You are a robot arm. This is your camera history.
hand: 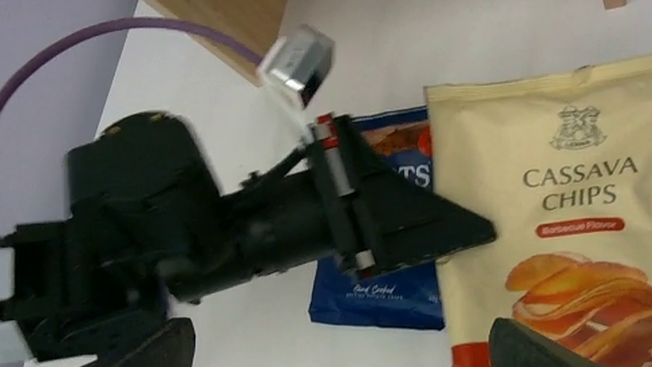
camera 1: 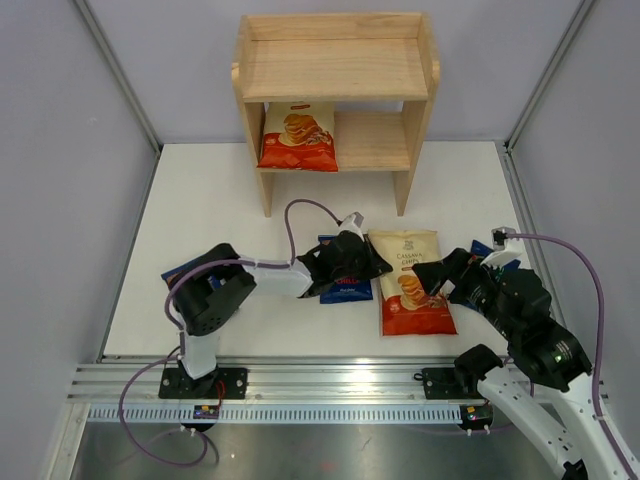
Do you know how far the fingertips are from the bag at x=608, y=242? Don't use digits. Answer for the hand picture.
twenty-four centimetres
